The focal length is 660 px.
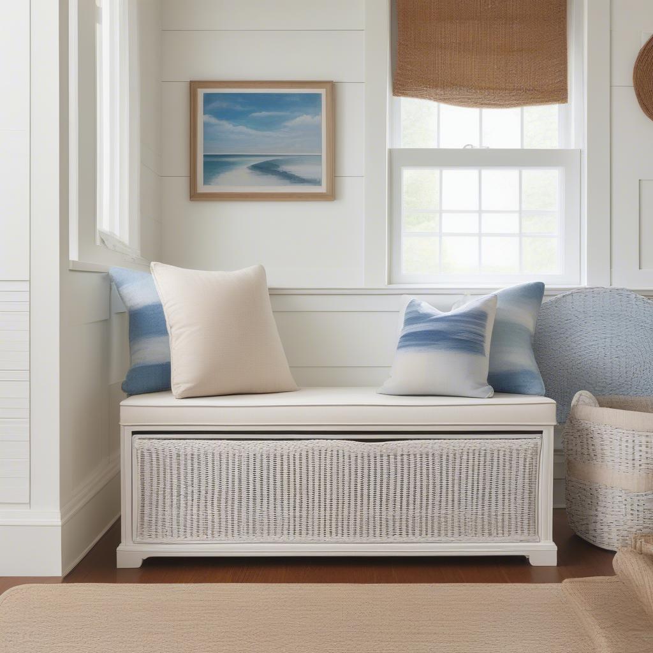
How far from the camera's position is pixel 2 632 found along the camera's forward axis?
1.63m

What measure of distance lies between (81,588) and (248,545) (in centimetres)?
50

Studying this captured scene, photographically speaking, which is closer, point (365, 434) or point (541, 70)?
point (365, 434)

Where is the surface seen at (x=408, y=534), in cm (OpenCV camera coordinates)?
(26, 67, 213)

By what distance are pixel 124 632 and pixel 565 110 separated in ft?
9.06

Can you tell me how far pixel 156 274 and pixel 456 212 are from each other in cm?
146

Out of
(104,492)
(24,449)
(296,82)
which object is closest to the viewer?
(24,449)

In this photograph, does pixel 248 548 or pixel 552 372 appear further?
pixel 552 372

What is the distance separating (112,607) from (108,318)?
104 cm

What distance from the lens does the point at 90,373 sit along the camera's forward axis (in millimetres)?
2256

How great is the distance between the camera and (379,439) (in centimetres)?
218

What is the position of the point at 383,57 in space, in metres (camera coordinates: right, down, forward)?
(0.25, -1.19, 2.94)

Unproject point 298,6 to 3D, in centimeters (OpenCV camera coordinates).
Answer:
(-13, -144, 298)

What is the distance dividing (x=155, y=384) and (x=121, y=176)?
0.89m

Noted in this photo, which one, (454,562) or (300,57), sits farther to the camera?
(300,57)

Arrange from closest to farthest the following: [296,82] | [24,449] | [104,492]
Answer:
[24,449], [104,492], [296,82]

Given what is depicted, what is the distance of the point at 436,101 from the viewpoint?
119 inches

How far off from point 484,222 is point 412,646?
2.01 metres

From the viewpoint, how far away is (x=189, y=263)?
3.04m

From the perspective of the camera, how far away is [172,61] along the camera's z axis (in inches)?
118

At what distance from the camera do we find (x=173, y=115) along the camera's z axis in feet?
9.87

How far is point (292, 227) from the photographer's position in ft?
9.92

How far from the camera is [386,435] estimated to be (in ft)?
7.09
